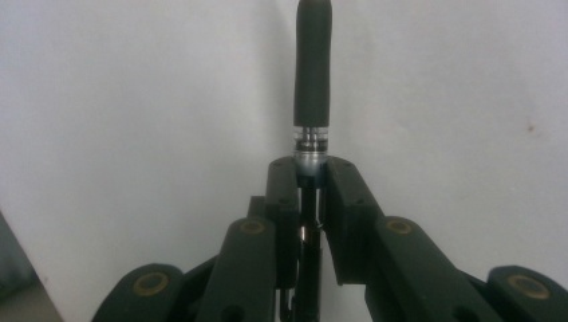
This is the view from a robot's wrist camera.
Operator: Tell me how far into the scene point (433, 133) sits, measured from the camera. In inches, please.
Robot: 5.2
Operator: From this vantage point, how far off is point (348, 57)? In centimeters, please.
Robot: 12.8
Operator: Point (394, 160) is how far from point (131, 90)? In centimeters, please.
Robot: 11.8
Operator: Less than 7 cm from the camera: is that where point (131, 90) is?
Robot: no
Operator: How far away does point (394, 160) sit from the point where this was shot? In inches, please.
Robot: 5.1
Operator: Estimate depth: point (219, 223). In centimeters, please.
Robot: 12.8
